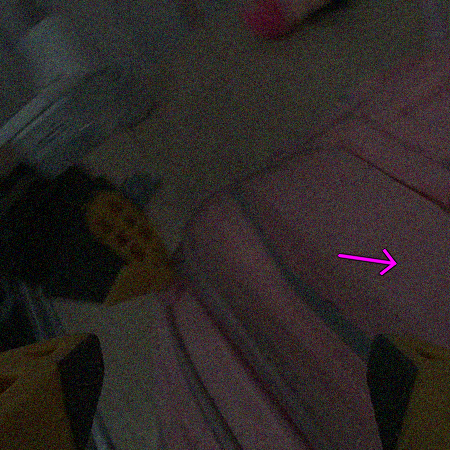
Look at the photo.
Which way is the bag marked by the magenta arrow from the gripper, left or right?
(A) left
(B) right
(B) right

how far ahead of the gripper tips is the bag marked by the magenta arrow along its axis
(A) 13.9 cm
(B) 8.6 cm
(A) 13.9 cm

